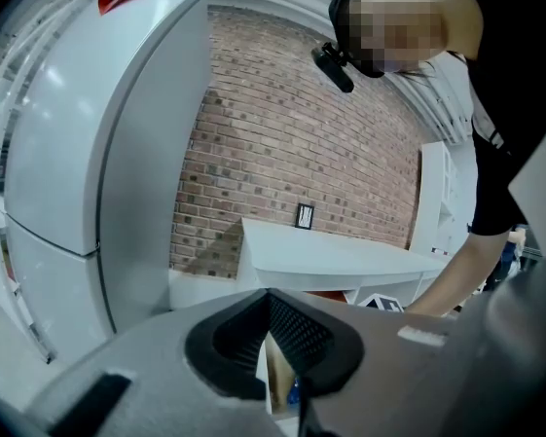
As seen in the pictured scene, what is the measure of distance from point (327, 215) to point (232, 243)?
654 millimetres

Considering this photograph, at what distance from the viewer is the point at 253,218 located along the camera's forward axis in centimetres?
84.6

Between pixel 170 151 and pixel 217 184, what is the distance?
12.52 inches

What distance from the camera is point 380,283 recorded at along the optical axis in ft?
1.350

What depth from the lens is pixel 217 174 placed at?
756 mm

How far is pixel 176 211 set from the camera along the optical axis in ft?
2.364

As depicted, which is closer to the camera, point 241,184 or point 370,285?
point 370,285

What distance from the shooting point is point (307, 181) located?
2.968 feet

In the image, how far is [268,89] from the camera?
2.460ft

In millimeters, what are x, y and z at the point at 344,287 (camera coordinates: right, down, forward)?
(199, 192, 368)

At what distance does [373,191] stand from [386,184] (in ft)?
0.699

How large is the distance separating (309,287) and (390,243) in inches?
55.86

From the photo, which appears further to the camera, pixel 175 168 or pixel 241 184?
pixel 241 184

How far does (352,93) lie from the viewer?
0.918 metres

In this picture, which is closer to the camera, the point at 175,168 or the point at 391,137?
the point at 175,168

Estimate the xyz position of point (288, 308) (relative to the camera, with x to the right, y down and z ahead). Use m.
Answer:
(0.010, 0.054, 0.081)

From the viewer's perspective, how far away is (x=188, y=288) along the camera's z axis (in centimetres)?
78.4

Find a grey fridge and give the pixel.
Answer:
[95, 148]
